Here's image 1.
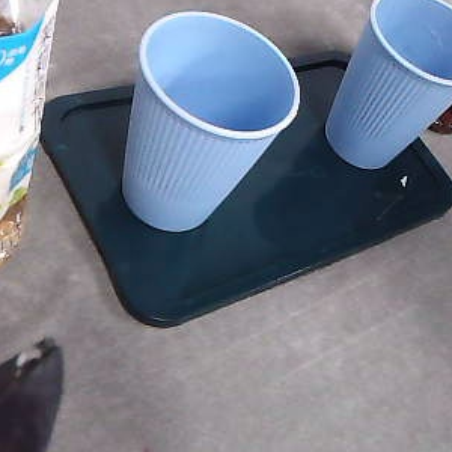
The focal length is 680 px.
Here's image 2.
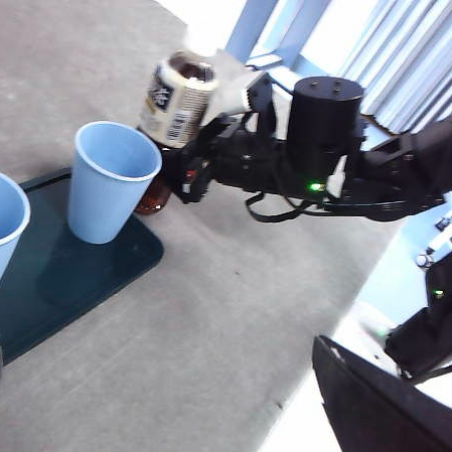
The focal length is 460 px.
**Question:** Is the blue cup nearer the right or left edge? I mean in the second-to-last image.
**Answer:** Right.

